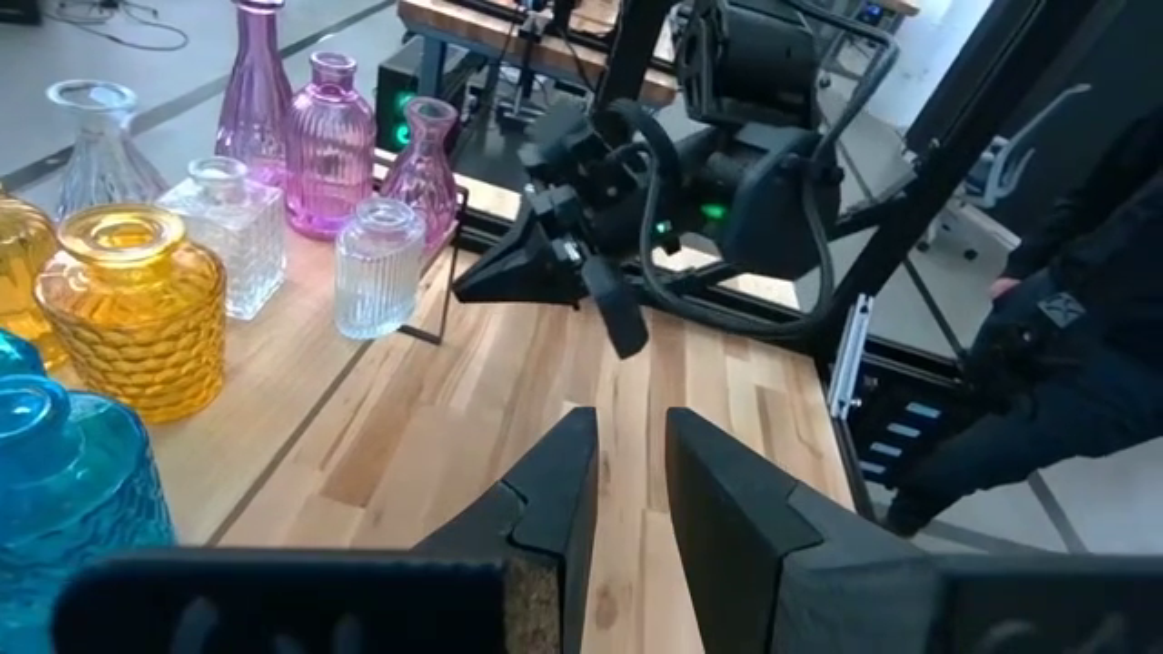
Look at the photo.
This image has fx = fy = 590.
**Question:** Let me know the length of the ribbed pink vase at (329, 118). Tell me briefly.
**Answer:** 13.0 centimeters, roughly.

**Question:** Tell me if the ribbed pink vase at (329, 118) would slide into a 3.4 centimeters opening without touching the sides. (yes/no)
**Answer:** no

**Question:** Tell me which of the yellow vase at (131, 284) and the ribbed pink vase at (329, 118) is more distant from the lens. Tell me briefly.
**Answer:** I'd go with the ribbed pink vase.

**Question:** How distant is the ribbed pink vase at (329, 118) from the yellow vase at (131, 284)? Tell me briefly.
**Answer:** Approximately 19.3 centimeters.

